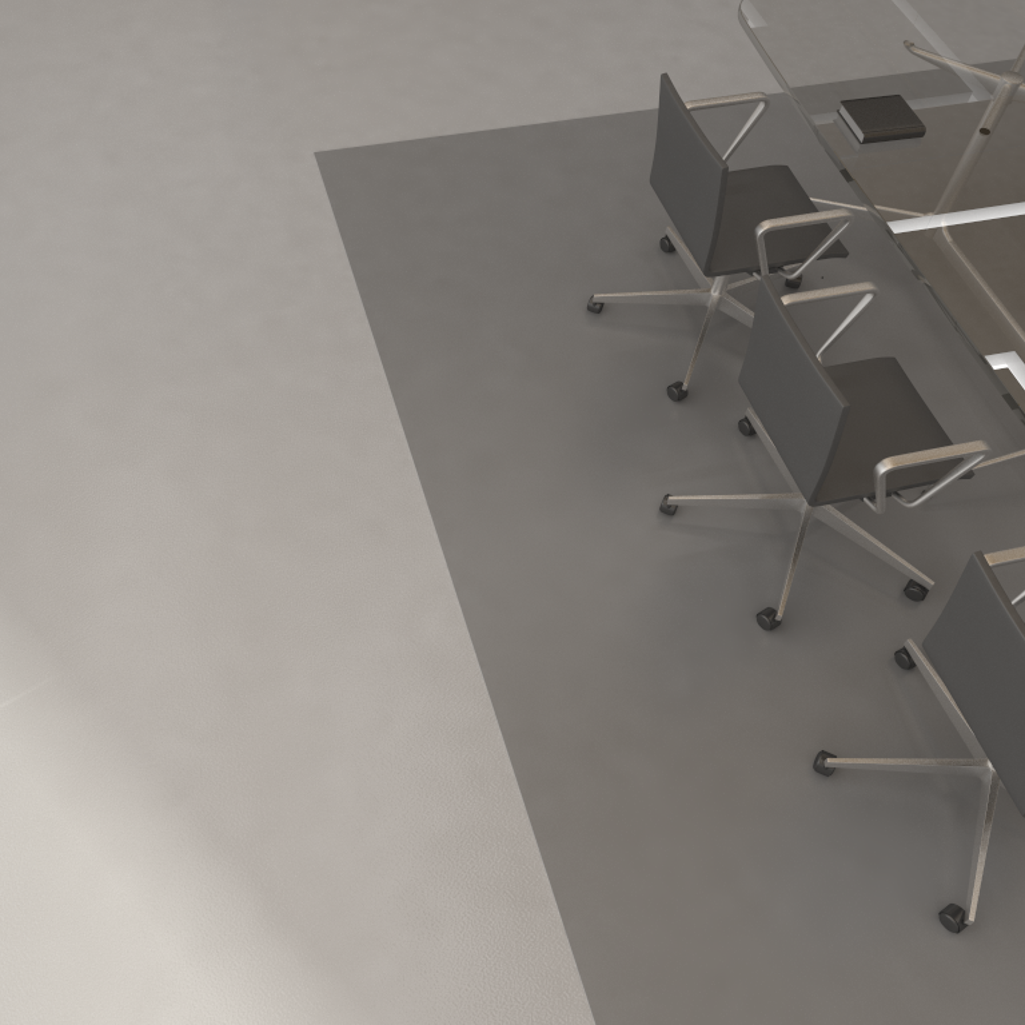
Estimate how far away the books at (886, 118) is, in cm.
325.9
